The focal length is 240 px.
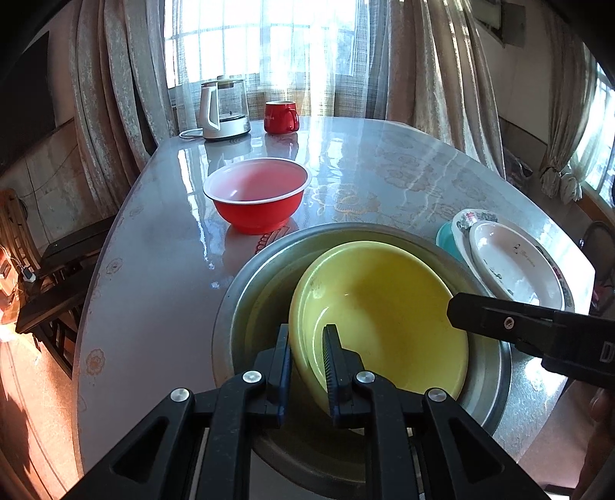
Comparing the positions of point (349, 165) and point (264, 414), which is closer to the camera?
point (264, 414)

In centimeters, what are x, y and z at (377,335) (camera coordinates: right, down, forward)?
(4.9, 4.5, 15.0)

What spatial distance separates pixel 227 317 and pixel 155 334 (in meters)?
0.10

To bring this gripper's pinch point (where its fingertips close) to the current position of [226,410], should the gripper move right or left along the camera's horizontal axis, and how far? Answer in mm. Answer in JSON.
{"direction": "left", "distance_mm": 24}

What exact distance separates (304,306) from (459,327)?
0.267 feet

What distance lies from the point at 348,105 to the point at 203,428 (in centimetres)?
129.3

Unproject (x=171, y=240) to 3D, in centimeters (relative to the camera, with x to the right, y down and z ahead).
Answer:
(-15.6, -3.2, 24.1)

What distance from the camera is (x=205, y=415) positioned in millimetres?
61

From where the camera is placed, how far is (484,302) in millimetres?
88

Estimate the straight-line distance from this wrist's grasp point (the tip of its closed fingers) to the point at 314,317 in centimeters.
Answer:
1.3

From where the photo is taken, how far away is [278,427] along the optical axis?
6.6 centimetres

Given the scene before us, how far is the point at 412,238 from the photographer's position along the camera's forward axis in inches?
6.58

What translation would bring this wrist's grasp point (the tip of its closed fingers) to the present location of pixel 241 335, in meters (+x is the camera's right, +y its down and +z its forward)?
(-0.033, 0.000, -0.014)

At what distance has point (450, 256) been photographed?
0.16 meters

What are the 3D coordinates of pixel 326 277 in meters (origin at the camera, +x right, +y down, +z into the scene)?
(0.012, 0.005, 0.138)

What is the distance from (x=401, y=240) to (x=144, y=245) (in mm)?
275

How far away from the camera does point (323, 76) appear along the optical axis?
2.730ft

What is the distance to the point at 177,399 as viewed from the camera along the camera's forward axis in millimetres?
61

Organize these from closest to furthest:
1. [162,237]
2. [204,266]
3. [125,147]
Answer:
1. [204,266]
2. [162,237]
3. [125,147]

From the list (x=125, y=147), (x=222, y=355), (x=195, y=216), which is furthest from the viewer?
(x=125, y=147)

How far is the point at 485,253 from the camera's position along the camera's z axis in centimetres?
21.3

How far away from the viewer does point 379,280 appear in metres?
0.15

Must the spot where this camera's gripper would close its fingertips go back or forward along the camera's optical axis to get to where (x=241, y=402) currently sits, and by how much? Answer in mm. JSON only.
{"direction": "back", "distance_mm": 67}

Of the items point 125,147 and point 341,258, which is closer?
point 341,258

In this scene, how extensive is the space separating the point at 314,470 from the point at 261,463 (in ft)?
0.20

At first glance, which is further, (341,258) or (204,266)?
(204,266)

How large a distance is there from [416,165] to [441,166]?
0.09 m
